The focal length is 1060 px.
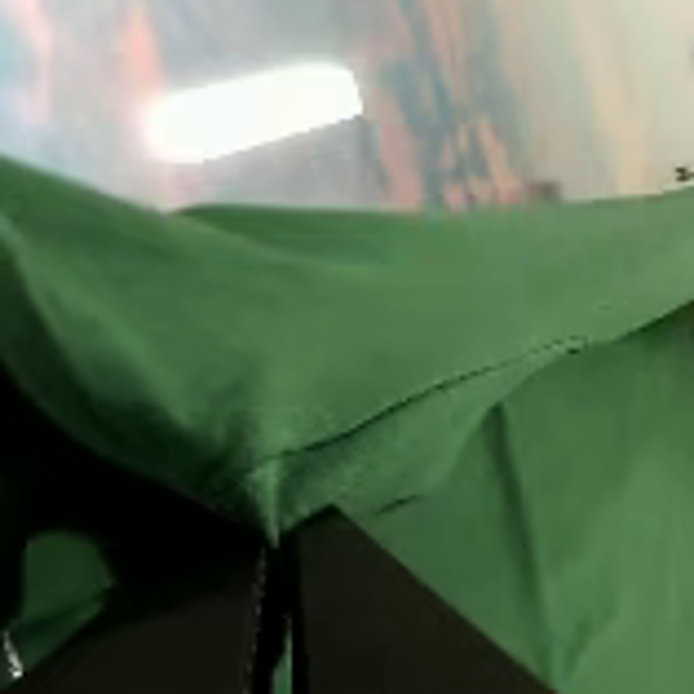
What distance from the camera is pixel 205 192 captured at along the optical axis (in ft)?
1.090

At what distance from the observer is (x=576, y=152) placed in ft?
1.879

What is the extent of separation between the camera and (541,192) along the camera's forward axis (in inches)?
21.04

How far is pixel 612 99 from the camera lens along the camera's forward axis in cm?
61.9

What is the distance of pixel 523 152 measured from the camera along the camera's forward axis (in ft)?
1.709

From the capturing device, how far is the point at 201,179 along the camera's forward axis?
0.332m

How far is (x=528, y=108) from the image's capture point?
1.744 ft

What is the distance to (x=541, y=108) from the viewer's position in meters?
0.544

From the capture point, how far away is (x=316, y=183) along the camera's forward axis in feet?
1.251
